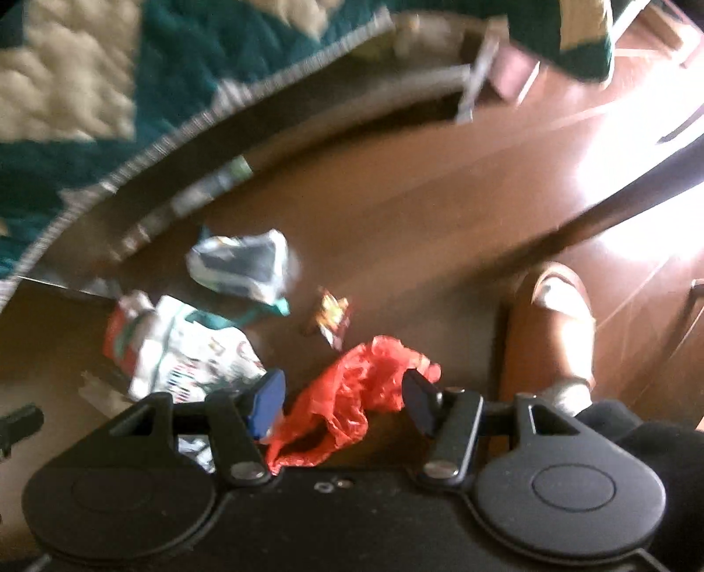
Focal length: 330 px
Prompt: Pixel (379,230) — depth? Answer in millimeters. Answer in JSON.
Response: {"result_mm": 380}

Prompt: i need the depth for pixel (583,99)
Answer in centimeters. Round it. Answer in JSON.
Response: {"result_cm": 40}

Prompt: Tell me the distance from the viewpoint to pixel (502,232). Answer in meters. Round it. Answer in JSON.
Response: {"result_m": 0.37}

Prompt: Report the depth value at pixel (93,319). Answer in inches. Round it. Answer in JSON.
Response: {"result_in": 15}

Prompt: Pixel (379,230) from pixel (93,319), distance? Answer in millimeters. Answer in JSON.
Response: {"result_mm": 433}

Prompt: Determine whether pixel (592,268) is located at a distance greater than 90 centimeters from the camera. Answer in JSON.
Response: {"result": false}

